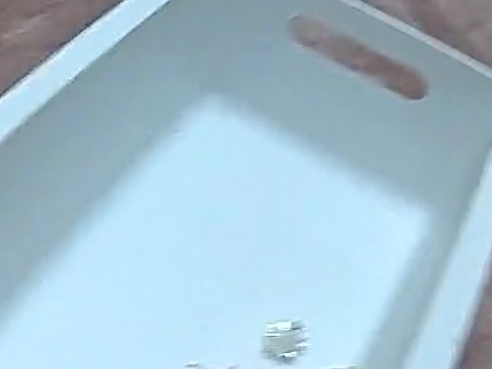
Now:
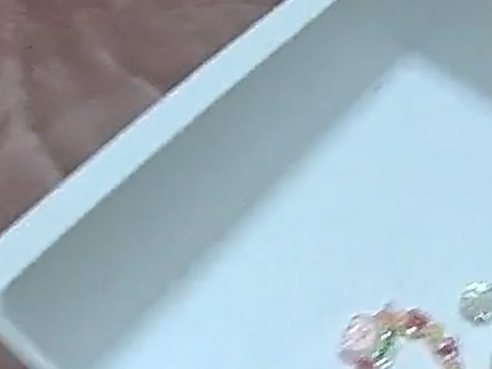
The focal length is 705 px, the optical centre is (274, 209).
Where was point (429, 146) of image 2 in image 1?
[228, 186]
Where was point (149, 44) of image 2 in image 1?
out of view
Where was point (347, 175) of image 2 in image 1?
[143, 221]
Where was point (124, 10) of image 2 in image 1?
out of view
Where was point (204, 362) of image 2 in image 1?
out of view
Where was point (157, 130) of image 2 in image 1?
out of view
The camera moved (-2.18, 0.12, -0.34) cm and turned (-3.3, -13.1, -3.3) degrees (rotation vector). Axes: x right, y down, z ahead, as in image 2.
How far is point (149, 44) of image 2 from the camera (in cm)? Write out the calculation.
Same point in image 1: out of view, so can't triangulate
Depth: about 40.3 cm
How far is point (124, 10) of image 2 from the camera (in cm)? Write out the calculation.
Same point in image 1: out of view, so can't triangulate
Depth: about 41.7 cm
